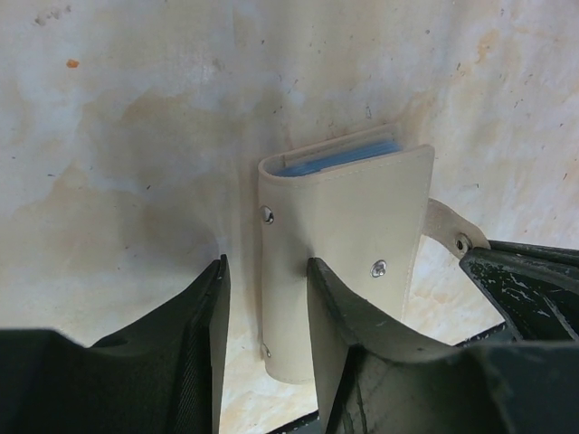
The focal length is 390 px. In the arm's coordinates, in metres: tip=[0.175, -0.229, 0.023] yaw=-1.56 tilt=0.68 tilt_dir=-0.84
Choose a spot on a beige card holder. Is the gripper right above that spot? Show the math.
Beige card holder: at (342, 212)
Where the gripper would land: (263, 263)
Gap right in the image ≈ 0.027 m
Gap up in the image ≈ 0.020 m
Image right, in the arm's axes = (cos(yaw), sin(yaw)) = (cos(-1.56), sin(-1.56)) = (0.011, -1.000)
Image up, in the arm's axes = (-sin(yaw), cos(yaw)) = (1.000, 0.011)
Move = gap right × image right + gap up × image up = 0.027 × (0.011, -1.000) + 0.020 × (1.000, 0.011) = (0.020, -0.027) m
Target = tip + move = (0.175, -0.229) + (0.020, -0.027) = (0.195, -0.256) m
Length of the move = √(0.020² + (-0.027)²) = 0.034 m
Lined up (within 0.02 m)? 0.034 ≥ 0.02, so no
